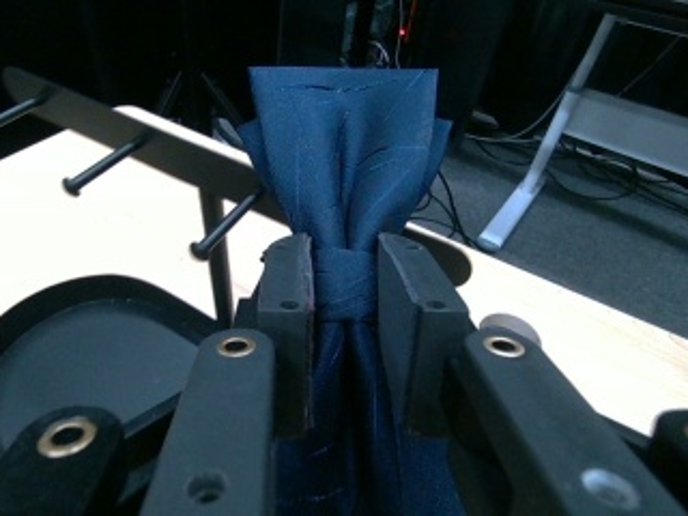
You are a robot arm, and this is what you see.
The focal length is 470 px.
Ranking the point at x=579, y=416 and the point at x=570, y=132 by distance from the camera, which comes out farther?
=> The point at x=570, y=132
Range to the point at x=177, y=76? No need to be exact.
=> 1.4 m
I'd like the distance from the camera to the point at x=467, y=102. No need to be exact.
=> 1.5 m
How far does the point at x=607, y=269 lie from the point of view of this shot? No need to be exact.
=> 1.4 m
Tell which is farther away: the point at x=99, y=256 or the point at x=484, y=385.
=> The point at x=99, y=256
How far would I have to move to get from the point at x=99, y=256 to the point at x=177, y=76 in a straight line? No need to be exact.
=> 1.2 m
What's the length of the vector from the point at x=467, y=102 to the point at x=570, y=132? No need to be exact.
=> 0.3 m
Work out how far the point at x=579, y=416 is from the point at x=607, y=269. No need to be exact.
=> 1.5 m
